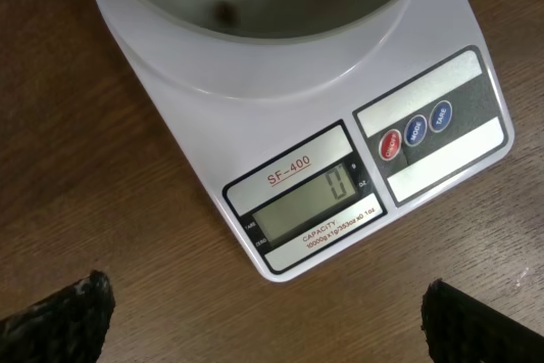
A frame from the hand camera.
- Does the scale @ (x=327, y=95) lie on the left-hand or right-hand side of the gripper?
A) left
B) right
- B)
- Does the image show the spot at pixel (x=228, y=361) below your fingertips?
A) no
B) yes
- B)
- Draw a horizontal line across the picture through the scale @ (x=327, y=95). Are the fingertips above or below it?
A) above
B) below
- B)
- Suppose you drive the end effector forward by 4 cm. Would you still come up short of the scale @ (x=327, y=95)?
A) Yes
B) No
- A)
